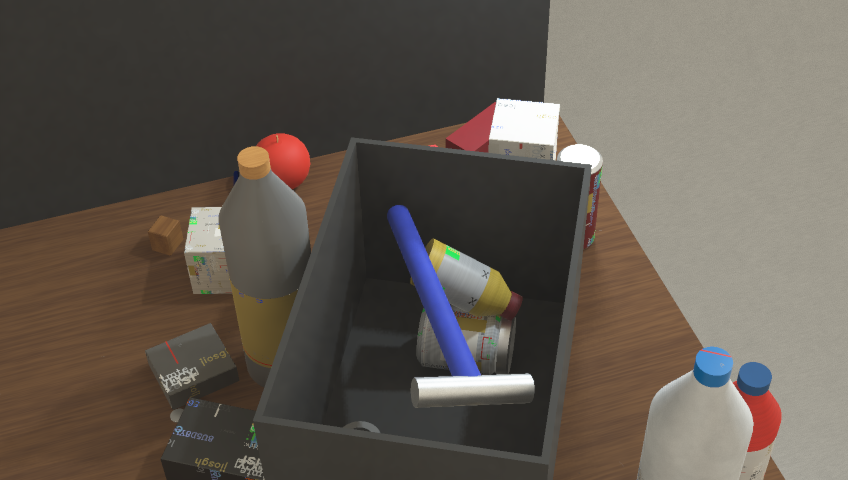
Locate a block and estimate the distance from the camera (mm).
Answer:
[165, 235], 1520 mm

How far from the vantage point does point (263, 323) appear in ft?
4.311

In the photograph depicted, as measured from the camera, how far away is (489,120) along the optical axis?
1.657 metres

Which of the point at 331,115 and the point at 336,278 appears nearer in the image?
the point at 336,278

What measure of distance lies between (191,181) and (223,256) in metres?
0.275

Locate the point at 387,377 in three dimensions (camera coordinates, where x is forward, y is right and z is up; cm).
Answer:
(140.3, -4.1, -15.4)

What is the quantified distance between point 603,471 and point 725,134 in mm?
1671

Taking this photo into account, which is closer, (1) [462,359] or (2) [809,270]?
(1) [462,359]

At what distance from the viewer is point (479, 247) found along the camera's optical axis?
1.433 m

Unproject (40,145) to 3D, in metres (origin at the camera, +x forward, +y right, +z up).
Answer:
(1.577, -0.482, 0.119)

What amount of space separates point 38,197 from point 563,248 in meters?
0.698

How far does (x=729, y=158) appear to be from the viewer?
2.782 meters

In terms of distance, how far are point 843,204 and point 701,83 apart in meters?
0.477

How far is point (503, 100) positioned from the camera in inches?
56.33

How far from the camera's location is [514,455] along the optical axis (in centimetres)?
106.9

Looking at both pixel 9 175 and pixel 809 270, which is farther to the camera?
pixel 809 270

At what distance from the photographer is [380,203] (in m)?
1.412

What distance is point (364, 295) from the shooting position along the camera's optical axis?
4.884 feet
